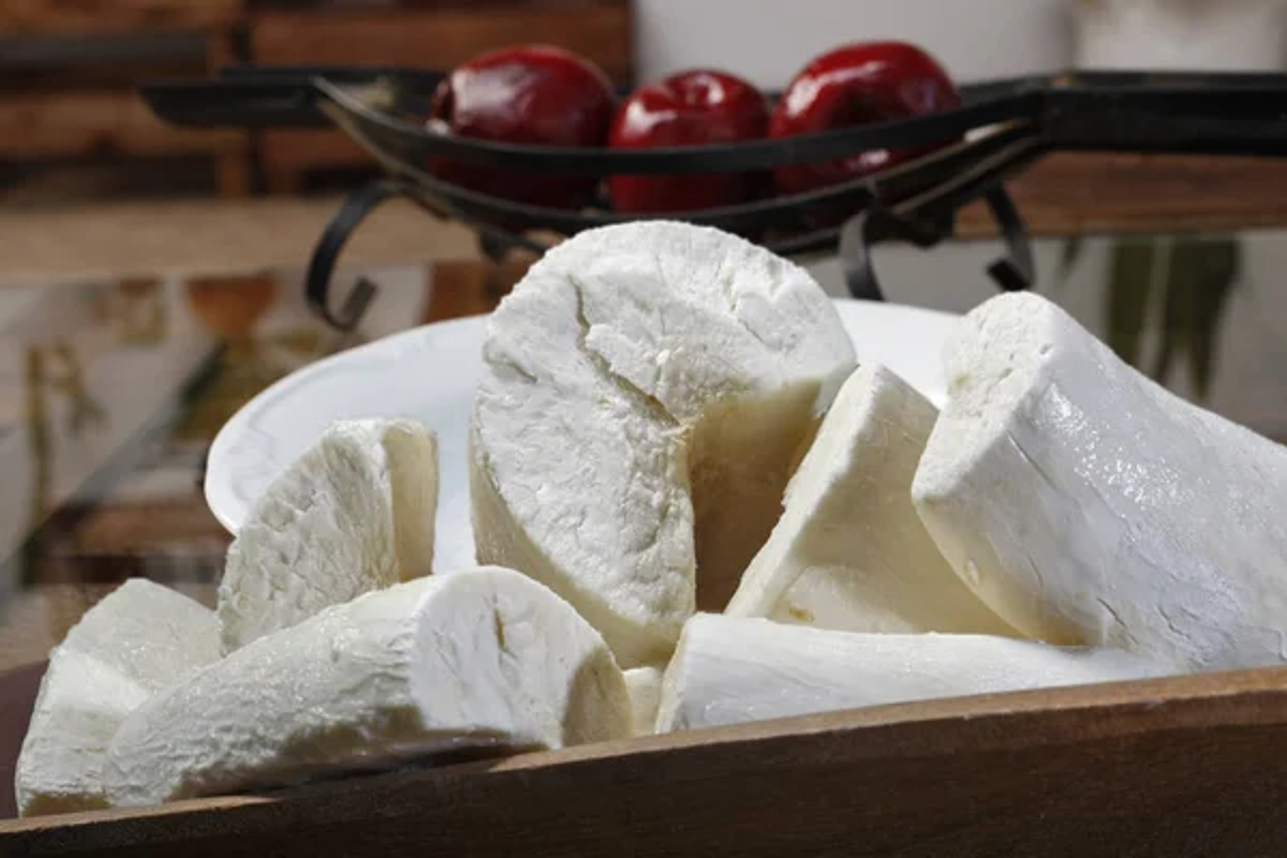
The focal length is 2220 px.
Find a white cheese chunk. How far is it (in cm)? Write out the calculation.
Pixel: (378, 689)
Opposite edges: (112, 749), (605, 646)
Apparent span = sqrt((605 - 112)**2 + (749 - 646)**2) = 504 px
True span ~ 10.9 cm
Distance = focal length * true span / apparent span = 2220 * 10.9 / 504 = 48.0 cm
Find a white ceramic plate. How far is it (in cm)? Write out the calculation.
Pixel: (445, 404)
Opposite edges: (213, 449), (953, 320)
Apparent span = sqrt((953 - 213)**2 + (449 - 320)**2) = 751 px
True span ~ 24.9 cm
Distance = focal length * true span / apparent span = 2220 * 24.9 / 751 = 73.6 cm
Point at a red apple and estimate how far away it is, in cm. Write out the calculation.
Pixel: (859, 104)
Opposite edges: (775, 170), (934, 61)
Apparent span = sqrt((934 - 775)**2 + (170 - 61)**2) = 193 px
True span ~ 7.9 cm
Distance = focal length * true span / apparent span = 2220 * 7.9 / 193 = 90.9 cm
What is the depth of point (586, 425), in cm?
57.1
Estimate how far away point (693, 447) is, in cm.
58.8
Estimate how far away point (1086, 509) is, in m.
0.51
